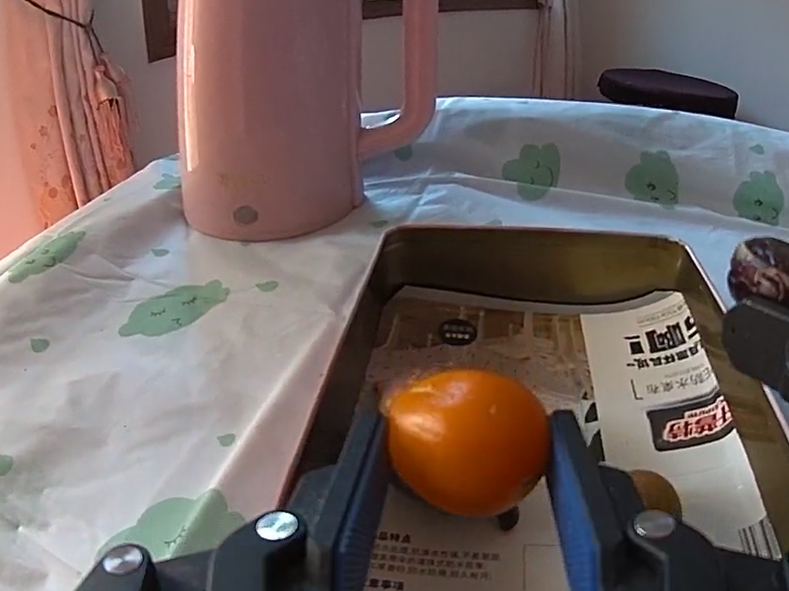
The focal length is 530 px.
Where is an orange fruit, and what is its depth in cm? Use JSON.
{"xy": [473, 453], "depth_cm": 10.7}
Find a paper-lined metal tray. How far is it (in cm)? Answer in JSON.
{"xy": [533, 238], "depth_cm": 25.8}
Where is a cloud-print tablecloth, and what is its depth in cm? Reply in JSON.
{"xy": [52, 359], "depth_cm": 21.5}
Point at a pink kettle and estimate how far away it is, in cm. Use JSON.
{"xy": [292, 83], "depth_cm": 30.8}
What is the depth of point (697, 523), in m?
0.161
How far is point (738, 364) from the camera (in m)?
0.111
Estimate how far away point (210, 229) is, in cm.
34.0
